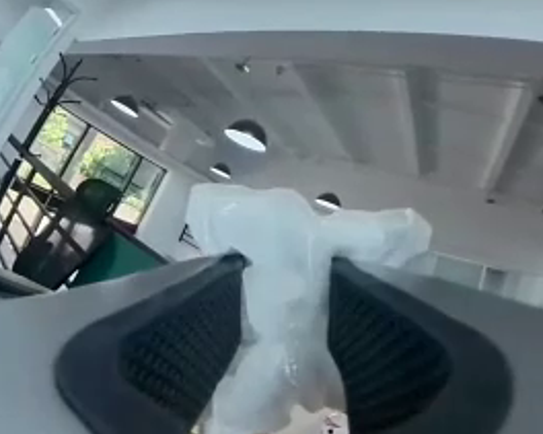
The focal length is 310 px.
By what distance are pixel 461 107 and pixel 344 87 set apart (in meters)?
1.606

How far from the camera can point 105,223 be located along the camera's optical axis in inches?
52.52

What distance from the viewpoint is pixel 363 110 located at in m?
4.358

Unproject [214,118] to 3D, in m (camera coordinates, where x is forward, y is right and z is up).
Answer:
(6.494, -1.259, 2.097)

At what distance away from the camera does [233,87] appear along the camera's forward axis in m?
4.995

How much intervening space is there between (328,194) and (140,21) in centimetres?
441.2

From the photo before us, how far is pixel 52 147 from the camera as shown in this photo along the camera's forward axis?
569.7 cm

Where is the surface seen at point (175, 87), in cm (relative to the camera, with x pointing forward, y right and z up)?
(597.2, -205.3, 261.2)

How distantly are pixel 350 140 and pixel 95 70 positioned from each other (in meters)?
4.898

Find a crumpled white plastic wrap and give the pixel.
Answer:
(286, 235)

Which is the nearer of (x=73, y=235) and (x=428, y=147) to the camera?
(x=73, y=235)

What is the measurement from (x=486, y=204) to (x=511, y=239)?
790 millimetres

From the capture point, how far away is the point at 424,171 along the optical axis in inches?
216.57

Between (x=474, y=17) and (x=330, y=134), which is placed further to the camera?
(x=330, y=134)

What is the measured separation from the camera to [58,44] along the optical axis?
2.432 m

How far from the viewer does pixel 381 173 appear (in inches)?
242.72

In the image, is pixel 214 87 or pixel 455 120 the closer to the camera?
pixel 455 120

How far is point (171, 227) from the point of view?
280.27 inches
